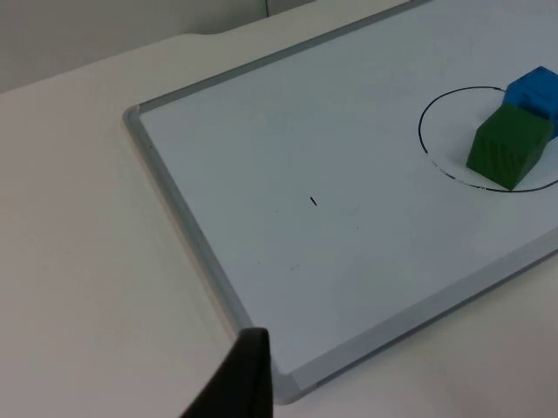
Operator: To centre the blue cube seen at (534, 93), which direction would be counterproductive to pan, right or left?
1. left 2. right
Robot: 1. left
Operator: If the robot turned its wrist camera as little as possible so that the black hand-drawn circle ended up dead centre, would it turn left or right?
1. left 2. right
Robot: 2. right
